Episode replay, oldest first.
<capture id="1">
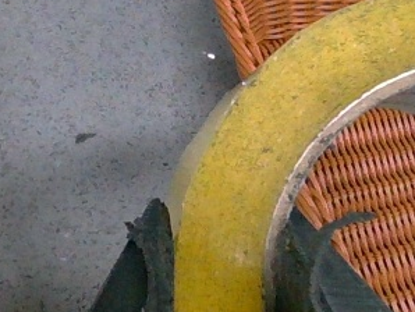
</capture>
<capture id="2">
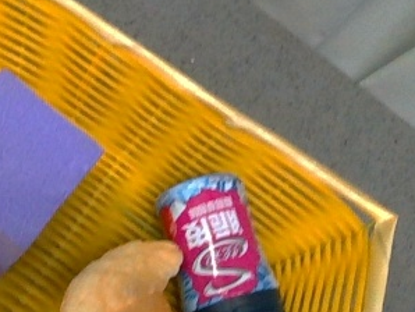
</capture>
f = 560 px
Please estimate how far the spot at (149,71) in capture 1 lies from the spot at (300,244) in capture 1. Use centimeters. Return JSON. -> {"value_cm": 28.6}
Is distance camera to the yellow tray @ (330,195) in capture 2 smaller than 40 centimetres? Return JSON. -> {"value": true}
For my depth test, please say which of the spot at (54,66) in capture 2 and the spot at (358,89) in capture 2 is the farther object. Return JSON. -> {"value": "spot at (358,89) in capture 2"}
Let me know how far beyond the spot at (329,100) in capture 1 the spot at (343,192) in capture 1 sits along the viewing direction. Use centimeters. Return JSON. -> {"value_cm": 23.3}
